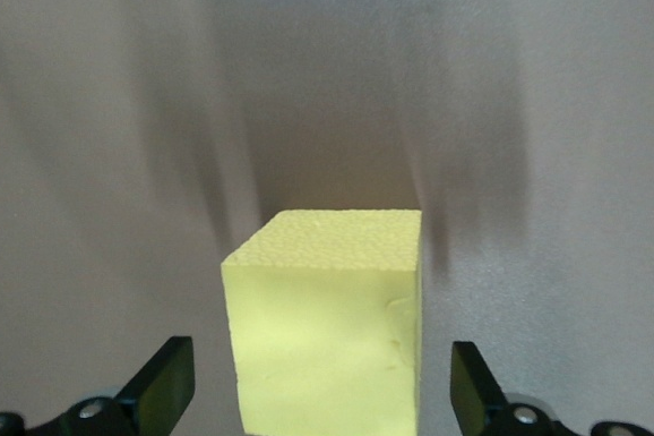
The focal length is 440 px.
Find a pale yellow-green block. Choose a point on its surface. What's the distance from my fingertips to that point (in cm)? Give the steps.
Where the fingertips would meet: pixel (323, 363), depth ≈ 16.4 cm
Pale yellow-green block: pixel (323, 285), depth ≈ 12.8 cm
Forward = object depth - fingertip depth = 12.8 - 16.4 = -3.6 cm
Right of the fingertips ≈ 0.2 cm
Down from the fingertips ≈ -3.6 cm
Total distance = sqrt(forward^2 + right^2 + down^2) = sqrt((-3.6)^2 + 0.2^2 + (-3.6)^2) = 5.1 cm
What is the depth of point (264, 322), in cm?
13.5
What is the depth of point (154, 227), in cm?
20.1
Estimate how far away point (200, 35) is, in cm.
17.6
